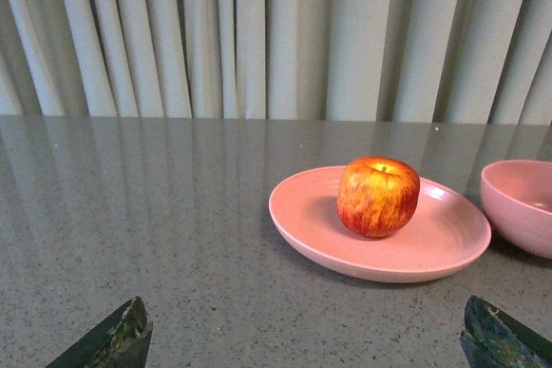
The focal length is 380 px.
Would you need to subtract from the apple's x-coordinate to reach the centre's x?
yes
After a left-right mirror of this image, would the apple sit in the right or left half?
left
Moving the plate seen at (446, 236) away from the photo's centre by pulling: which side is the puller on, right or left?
right
